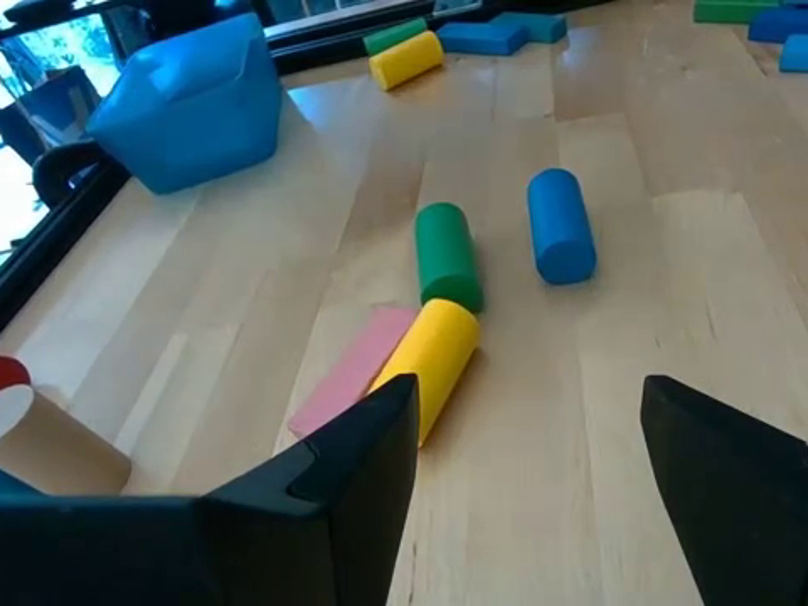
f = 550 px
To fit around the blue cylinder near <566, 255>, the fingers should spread one inch.
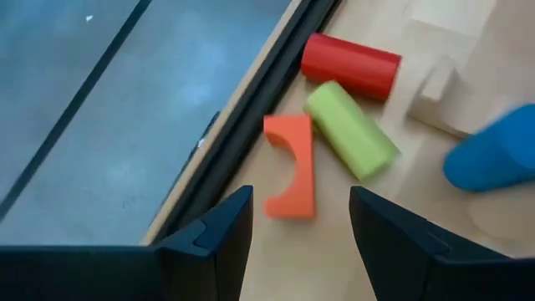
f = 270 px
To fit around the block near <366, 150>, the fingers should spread one inch.
